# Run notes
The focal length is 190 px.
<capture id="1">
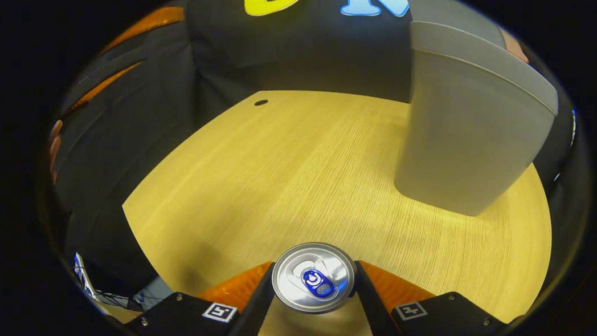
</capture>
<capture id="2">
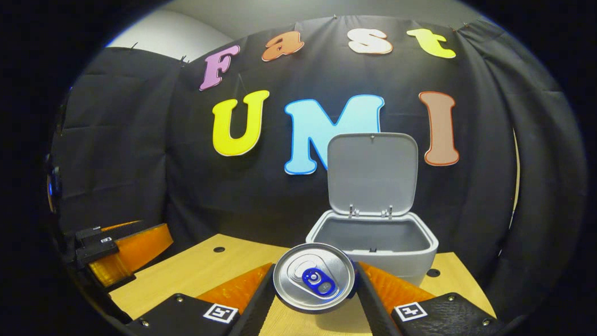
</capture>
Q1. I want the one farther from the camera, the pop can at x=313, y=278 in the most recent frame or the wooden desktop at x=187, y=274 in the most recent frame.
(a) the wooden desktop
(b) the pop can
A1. (a)

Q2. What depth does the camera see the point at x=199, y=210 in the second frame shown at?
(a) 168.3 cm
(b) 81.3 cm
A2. (b)

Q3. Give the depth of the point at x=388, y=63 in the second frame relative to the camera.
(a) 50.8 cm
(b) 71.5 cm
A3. (a)

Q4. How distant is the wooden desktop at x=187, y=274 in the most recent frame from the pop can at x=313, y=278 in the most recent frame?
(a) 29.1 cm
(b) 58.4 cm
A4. (b)

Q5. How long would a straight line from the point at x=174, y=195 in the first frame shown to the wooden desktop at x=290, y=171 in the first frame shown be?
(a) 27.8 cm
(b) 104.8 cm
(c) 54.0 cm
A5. (a)

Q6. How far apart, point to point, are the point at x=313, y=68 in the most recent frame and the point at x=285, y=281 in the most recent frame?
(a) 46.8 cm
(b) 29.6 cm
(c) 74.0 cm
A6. (c)

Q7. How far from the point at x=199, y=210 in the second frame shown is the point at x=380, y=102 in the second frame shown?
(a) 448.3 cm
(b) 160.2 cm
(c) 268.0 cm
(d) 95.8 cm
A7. (d)

